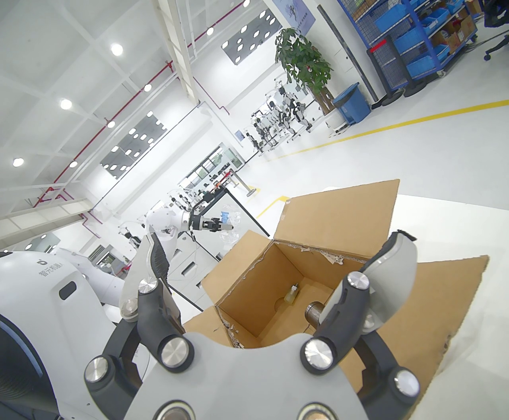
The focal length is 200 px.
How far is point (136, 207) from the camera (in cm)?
563.0
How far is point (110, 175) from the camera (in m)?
5.598
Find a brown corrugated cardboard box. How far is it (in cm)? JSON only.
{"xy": [326, 235], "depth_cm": 35.9}
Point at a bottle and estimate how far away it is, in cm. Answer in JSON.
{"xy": [290, 296], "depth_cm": 52.6}
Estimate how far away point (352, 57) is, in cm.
246.8
